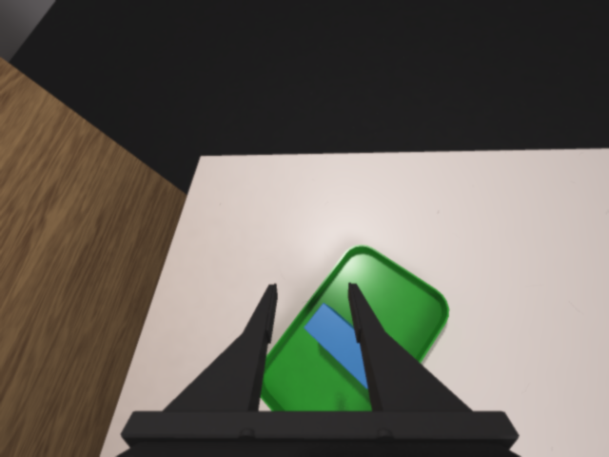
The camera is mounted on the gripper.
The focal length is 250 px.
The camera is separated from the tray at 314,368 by 12.5 inches.
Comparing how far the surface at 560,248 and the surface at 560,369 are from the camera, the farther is the surface at 560,248.
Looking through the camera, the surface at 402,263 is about 13.5 inches away.
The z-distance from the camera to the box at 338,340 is 9.6 inches.
